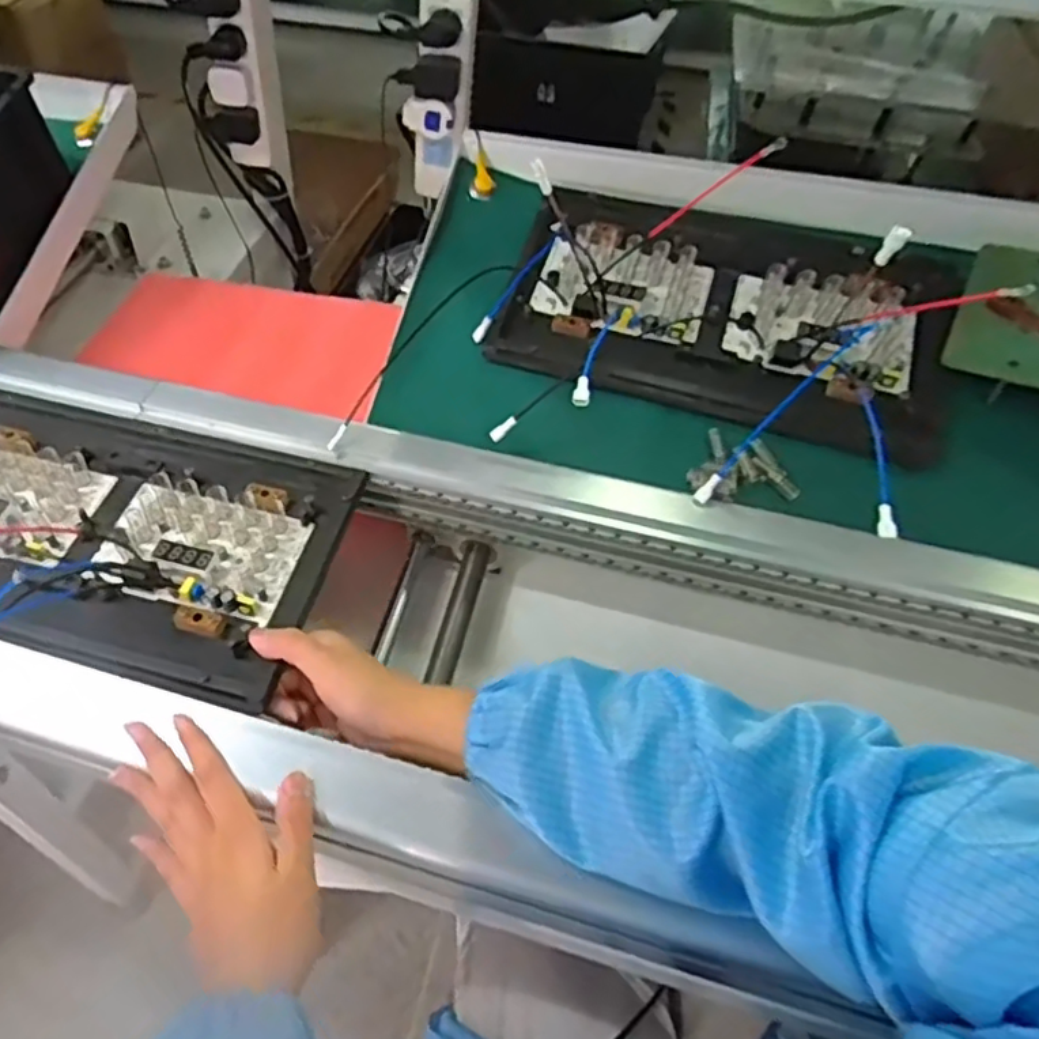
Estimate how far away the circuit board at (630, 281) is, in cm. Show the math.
Edges: (543, 264), (707, 301)
Real size: about 14.0 cm
Size in the image = sqrt((707 - 543)^2 + (301 - 264)^2) = 168 px
Focal length: about 780 px
Depth = focal length * real size / size in the image = 780 * 14.0 / 168 = 65.0 cm
